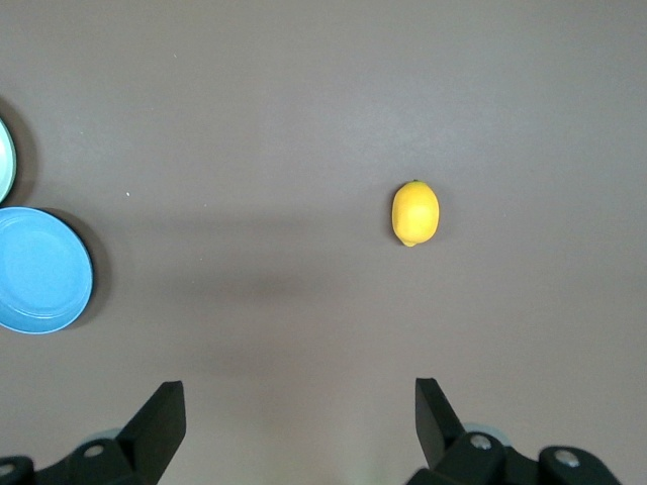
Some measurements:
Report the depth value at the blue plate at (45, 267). Its depth is about 59.0 cm.
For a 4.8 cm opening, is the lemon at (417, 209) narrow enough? no
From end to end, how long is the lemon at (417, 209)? close to 8.6 cm
